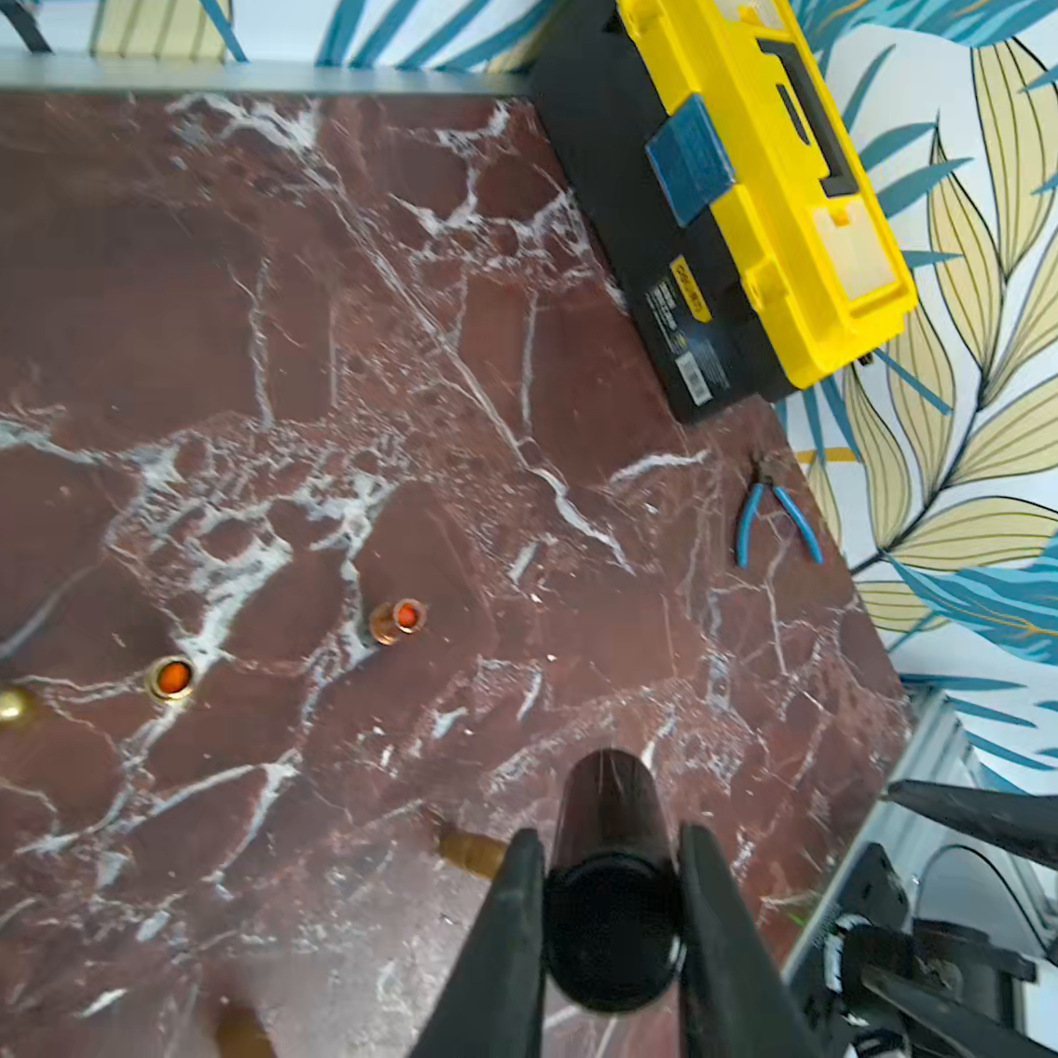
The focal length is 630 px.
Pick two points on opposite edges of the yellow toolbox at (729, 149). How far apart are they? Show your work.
Physical size ≈ 22.4 cm
Opposite edges: (586, 214), (833, 103)
Size in pixels = √((833 − 586)² + (214 − 103)²) = 271 px
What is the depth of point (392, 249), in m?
0.45
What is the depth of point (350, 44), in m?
0.47
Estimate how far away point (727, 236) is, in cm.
46.7
